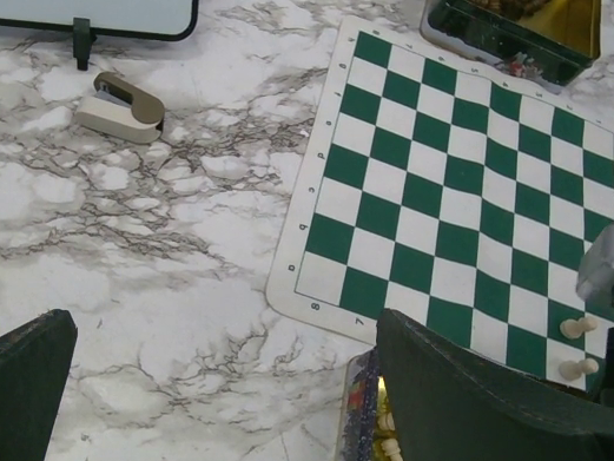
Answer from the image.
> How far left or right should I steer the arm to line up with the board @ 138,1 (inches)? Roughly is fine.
Left by 3 inches
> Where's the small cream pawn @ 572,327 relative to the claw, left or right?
Right
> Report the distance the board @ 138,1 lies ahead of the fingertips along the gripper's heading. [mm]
344 millimetres
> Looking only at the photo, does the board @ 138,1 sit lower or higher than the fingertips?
Higher
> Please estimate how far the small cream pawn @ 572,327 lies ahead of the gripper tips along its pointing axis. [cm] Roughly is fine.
15 centimetres
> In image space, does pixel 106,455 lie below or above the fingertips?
Below
